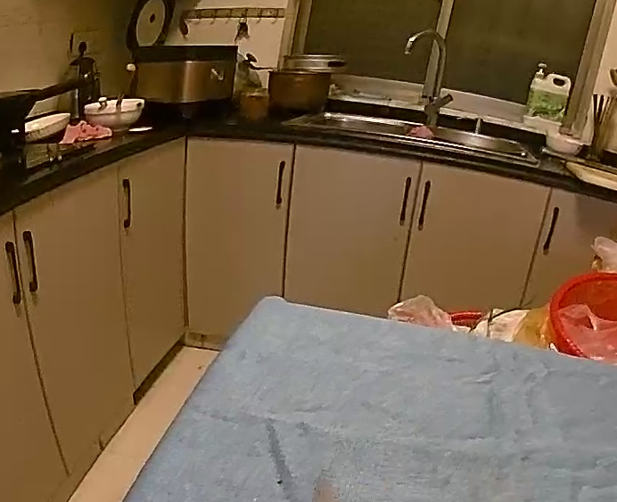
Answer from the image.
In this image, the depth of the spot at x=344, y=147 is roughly 154.9cm.
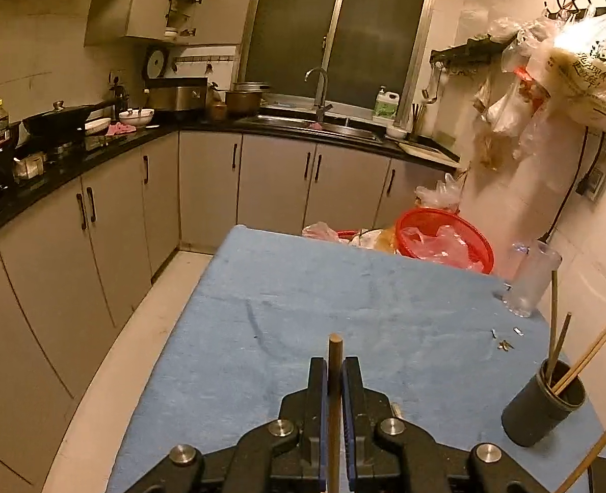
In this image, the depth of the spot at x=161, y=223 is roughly 151.1cm.
